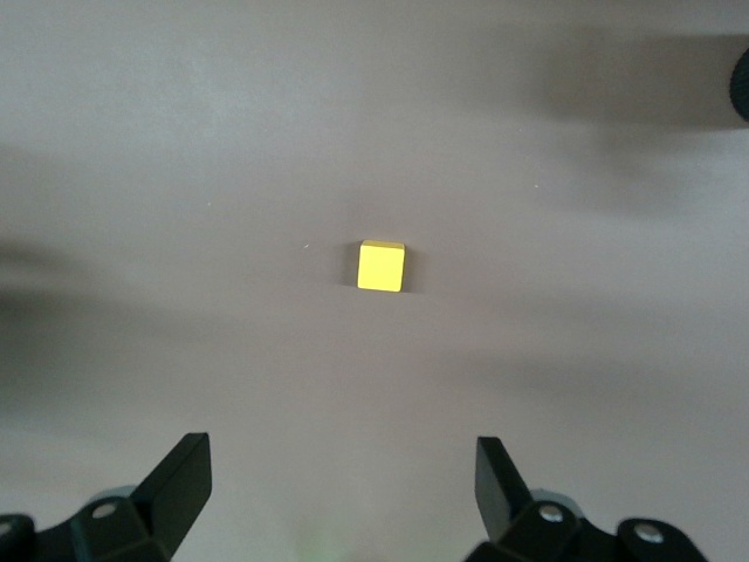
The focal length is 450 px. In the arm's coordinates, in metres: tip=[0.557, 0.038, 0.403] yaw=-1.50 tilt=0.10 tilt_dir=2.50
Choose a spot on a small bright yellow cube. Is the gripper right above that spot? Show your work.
Small bright yellow cube: pixel (380, 258)
Where the gripper would land: (386, 274)
Offset right in the picture: about -0.007 m
Offset up in the picture: about 0.019 m
Picture right, in the arm's axes = (cos(yaw), sin(yaw)) = (cos(-1.50), sin(-1.50)) = (0.071, -0.997)
Picture up, in the arm's axes = (-sin(yaw), cos(yaw)) = (0.997, 0.071)
Move = offset right * picture right + offset up * picture up = -0.007 * (0.071, -0.997) + 0.019 * (0.997, 0.071) = (0.018, 0.008) m
New position = tip + move = (0.557, 0.038) + (0.018, 0.008) = (0.575, 0.046) m
Length of the move = sqrt(0.018^2 + 0.008^2) = 0.01970 m
Lined up (within 0.02 m)? 0.01970 < 0.02, so yes
